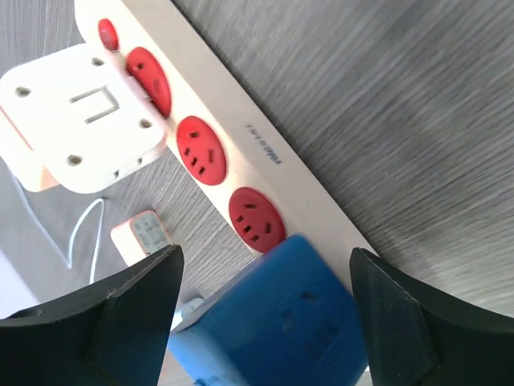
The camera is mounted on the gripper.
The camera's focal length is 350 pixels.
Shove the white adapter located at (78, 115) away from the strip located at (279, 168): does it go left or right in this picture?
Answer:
Left
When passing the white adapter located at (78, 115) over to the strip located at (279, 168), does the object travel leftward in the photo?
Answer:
No
